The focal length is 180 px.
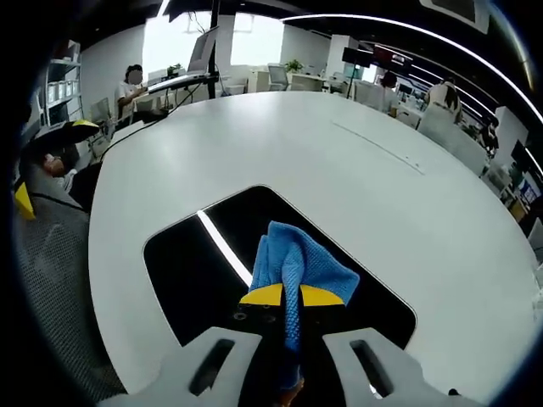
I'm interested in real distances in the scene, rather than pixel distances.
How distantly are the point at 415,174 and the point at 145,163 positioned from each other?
534 millimetres

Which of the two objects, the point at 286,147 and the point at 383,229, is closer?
the point at 383,229

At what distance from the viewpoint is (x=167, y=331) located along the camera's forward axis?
8.7 cm

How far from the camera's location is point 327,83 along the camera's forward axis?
354.6cm

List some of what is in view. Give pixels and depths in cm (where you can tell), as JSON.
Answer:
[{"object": "mirror", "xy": [183, 268]}, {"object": "blue cleaning cloth", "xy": [297, 263], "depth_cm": 11.8}]

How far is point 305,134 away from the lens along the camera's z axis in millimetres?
354

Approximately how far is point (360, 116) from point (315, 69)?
14.401ft

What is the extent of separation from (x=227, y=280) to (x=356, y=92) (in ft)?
7.53

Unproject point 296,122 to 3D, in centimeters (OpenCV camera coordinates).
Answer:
(3.7, -20.3, 41.0)

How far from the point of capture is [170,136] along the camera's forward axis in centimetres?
32.1

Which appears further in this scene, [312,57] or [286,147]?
[312,57]

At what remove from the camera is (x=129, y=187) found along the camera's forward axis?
0.19 meters

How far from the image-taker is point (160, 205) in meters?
0.18

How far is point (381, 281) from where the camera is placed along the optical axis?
130 millimetres

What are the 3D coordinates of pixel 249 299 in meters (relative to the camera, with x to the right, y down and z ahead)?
(-0.017, 0.051, 0.084)

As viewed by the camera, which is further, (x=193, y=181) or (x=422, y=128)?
(x=422, y=128)

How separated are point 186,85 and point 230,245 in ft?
2.65

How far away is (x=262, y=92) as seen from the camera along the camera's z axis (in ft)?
2.37
